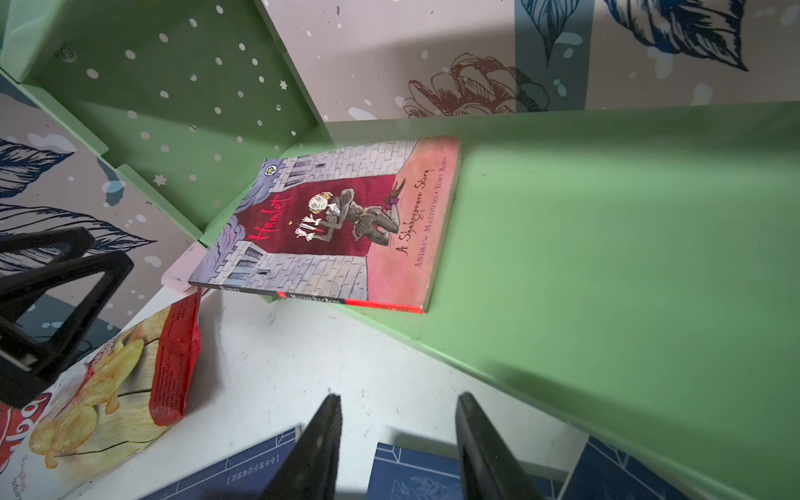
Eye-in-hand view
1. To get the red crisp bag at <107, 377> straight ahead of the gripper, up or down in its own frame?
down
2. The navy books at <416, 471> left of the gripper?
no
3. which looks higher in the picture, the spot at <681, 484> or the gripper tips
the gripper tips
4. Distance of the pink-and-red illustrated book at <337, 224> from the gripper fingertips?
~13.1 centimetres
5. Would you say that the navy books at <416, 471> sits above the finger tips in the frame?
no
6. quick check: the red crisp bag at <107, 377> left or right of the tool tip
left
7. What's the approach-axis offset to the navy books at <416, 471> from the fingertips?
~4.6 centimetres
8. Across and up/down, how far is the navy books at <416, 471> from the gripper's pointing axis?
1.2 centimetres right; 12.8 centimetres down
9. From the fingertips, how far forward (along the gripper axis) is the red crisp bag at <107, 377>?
~14.7 centimetres
